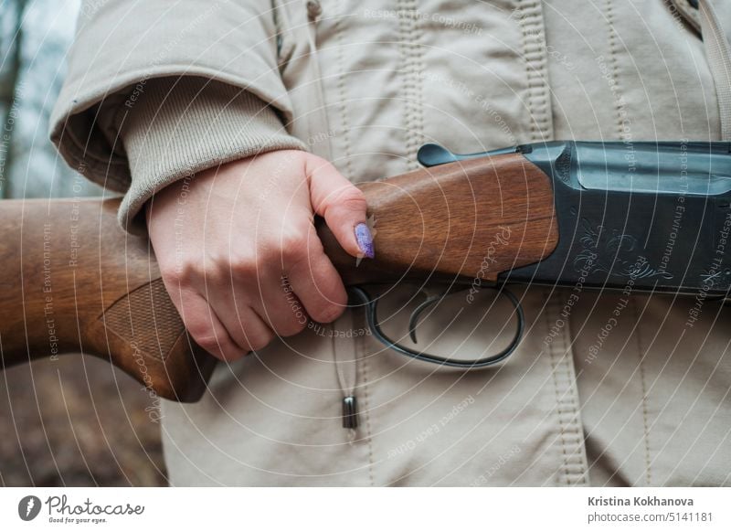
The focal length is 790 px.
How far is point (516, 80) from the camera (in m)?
0.366
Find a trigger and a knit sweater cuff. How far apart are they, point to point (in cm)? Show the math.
Trigger: at (418, 313), depth ≈ 36.9 cm
Knit sweater cuff: at (190, 135), depth ≈ 34.6 cm
Difference in the image plane ≈ 12.9 cm
Depth difference = 36.9 − 34.6 = 2.3 cm
Total distance = √(difference in the image plane² + depth difference²) = √(12.9² + 2.3²) = 13.1 cm
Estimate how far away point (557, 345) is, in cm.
36.3
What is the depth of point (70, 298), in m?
0.362
